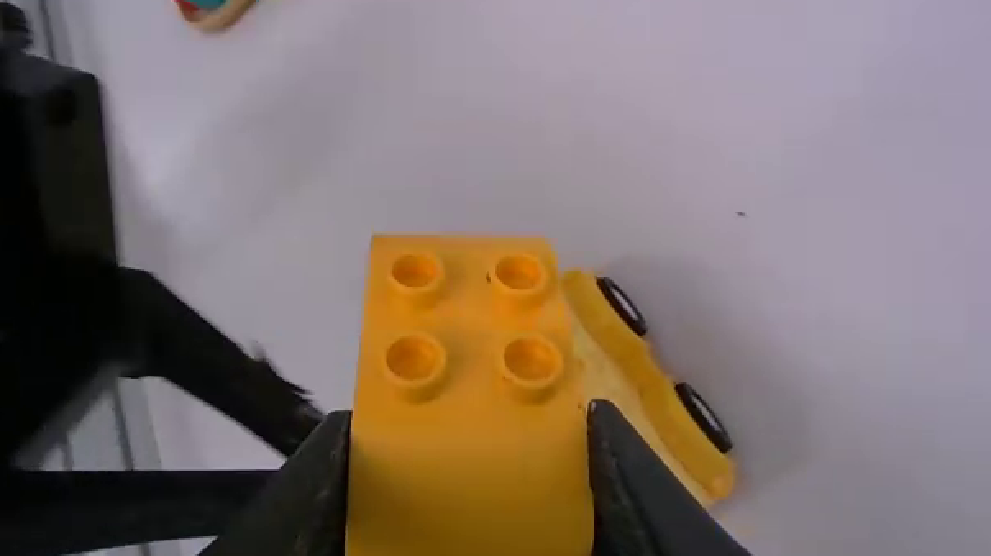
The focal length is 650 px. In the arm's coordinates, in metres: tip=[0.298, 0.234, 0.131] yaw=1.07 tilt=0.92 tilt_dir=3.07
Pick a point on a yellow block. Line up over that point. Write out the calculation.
Yellow block: at (463, 463)
Spot straight below the gripper: (472, 441)
Gap right in the picture ~ 0.005 m
Gap up in the picture ~ -0.003 m
Picture right, in the arm's axes = (cos(yaw), sin(yaw)) = (cos(1.07), sin(1.07)) = (0.480, 0.877)
Picture up, in the arm's axes = (-sin(yaw), cos(yaw)) = (-0.877, 0.480)
Move = gap right * picture right + gap up * picture up = 0.005 * (0.480, 0.877) + (-0.003) * (-0.877, 0.480) = (0.005, 0.003) m
Goal = tip + move = (0.298, 0.234) + (0.005, 0.003) = (0.303, 0.237) m
Length of the move = sqrt(0.005**2 + 0.003**2) = 0.006 m
Lined up before moving (within 0.02 m)? 0.006 < 0.02, so yes
